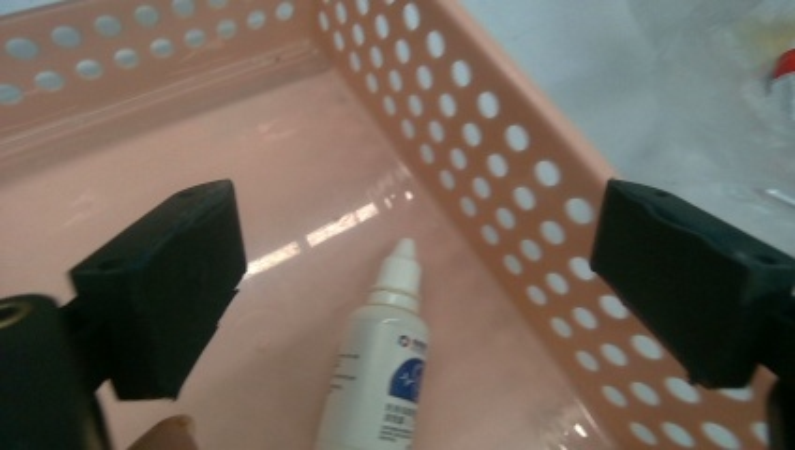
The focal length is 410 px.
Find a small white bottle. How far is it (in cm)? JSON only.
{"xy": [374, 396], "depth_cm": 12.8}
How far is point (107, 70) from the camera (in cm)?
17.3
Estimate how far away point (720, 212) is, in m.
0.218
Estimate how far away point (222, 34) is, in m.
0.190
